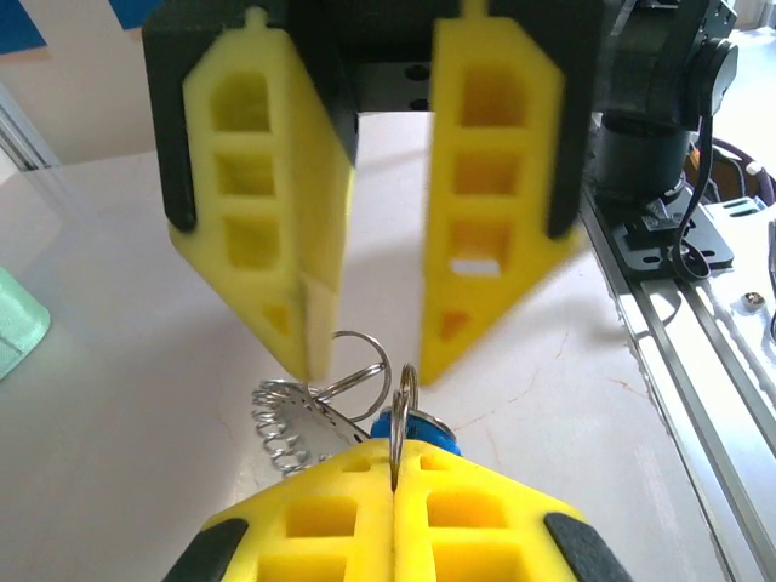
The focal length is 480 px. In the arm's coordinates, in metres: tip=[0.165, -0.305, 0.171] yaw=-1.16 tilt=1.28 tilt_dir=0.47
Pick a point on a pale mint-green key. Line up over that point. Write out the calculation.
Pale mint-green key: pixel (26, 320)
Going straight down, the gripper lands: below the image
Error right in the image ≈ -0.326 m
Error up in the image ≈ 0.216 m
Image right, in the arm's axes = (cos(yaw), sin(yaw)) = (cos(-1.16), sin(-1.16)) = (0.399, -0.917)
Image up, in the arm's axes = (-sin(yaw), cos(yaw)) = (0.917, 0.399)
Move = error right · image right + error up · image up = -0.326 · (0.399, -0.917) + 0.216 · (0.917, 0.399) = (0.068, 0.385) m
New position = tip + move = (0.165, -0.305) + (0.068, 0.385) = (0.233, 0.080) m
Distance to move = √(0.068² + 0.385²) = 0.391 m
Already lined up (within 0.02 m)? 0.391 ≥ 0.02, so no
